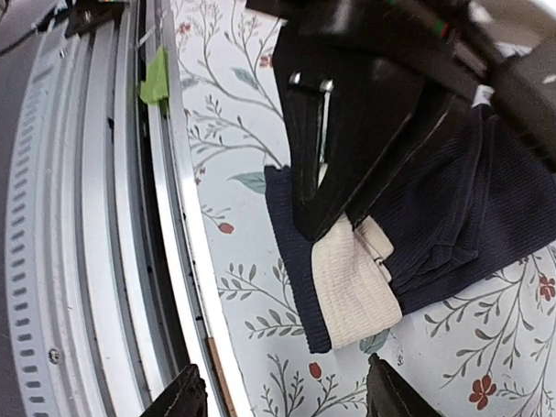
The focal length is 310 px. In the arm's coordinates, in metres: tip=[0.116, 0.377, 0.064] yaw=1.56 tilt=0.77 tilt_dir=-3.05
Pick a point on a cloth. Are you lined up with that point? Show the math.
Cloth: at (358, 302)
Going straight down, the gripper lands at: (296, 357)
Error right in the image ≈ 0.028 m
Error up in the image ≈ 0.025 m
Image right, in the arm's axes = (cos(yaw), sin(yaw)) = (cos(1.56), sin(1.56)) = (0.011, 1.000)
Image up, in the arm's axes = (-sin(yaw), cos(yaw)) = (-1.000, 0.011)
Move = error right × image right + error up × image up = 0.028 × (0.011, 1.000) + 0.025 × (-1.000, 0.011) = (-0.025, 0.028) m
Target = tip + move = (0.116, 0.377) + (-0.025, 0.028) = (0.091, 0.405) m
Length of the move = √((-0.025)² + 0.028²) = 0.038 m
Lined up (within 0.02 m)? 0.038 ≥ 0.02, so no
